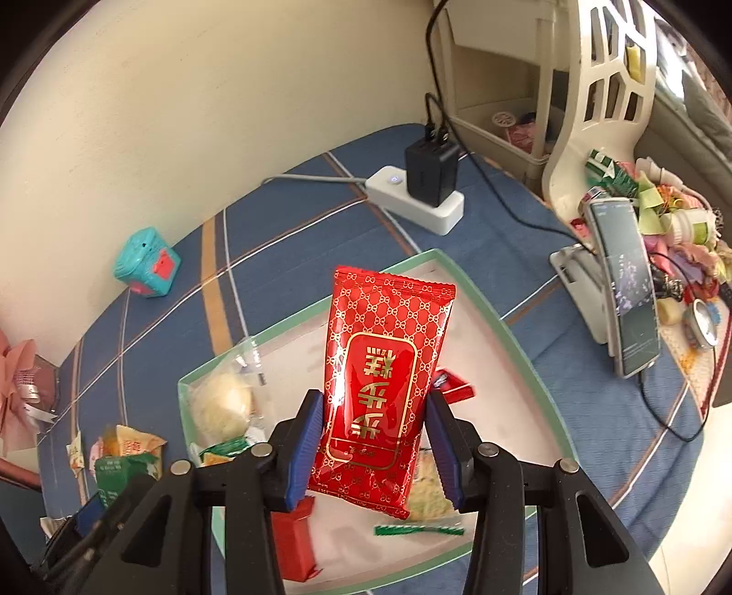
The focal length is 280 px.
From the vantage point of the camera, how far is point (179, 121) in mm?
254

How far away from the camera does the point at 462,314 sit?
0.25 meters

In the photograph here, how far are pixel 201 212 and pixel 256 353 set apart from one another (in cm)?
32.4

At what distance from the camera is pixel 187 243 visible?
0.39m

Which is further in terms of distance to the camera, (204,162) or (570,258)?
(204,162)

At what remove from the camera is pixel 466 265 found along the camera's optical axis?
27.1 centimetres

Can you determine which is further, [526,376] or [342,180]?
[342,180]

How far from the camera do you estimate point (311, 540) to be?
0.18 metres

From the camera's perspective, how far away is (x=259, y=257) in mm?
320

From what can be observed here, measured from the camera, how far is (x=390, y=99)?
380 millimetres

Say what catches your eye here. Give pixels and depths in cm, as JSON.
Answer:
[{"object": "stand", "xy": [581, 288], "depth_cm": 23.0}]

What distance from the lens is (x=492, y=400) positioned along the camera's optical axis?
208 millimetres

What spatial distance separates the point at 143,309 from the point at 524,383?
508 mm

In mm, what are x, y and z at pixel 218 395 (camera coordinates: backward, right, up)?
(-200, -124, -59)

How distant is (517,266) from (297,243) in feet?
0.82

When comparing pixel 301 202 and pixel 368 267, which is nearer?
pixel 368 267

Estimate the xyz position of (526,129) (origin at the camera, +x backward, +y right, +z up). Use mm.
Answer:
(-401, 311, 387)

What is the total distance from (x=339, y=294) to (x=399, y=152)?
360 mm
